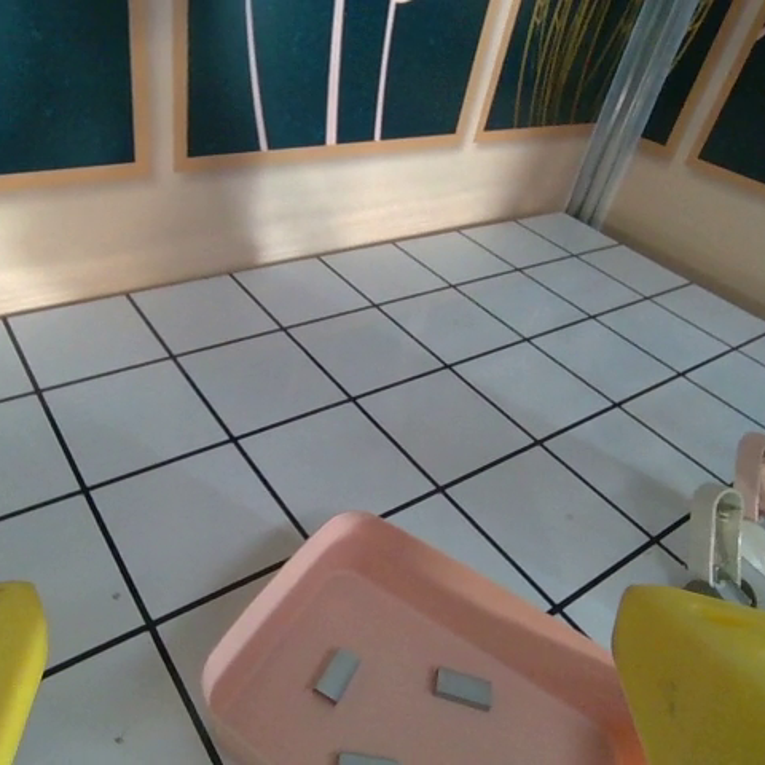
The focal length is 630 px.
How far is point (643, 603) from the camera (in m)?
0.087
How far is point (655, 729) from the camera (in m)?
0.084
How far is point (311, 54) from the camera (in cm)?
52.2
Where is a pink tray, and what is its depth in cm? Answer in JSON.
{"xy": [364, 588], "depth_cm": 34.5}
